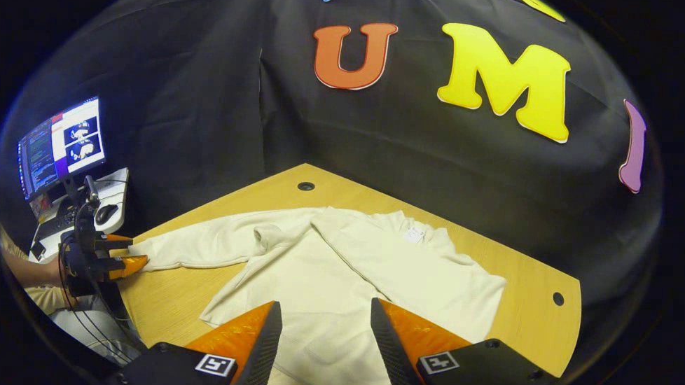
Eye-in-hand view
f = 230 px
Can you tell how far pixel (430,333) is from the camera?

I'd estimate 89 mm.

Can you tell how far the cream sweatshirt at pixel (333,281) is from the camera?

I'd estimate 376 mm.

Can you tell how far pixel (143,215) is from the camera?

I'd estimate 786 mm.

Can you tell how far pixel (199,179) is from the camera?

I'd estimate 872 mm.

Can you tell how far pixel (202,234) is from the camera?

I'd estimate 457 mm.

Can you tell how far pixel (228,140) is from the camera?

I'd estimate 840 mm.

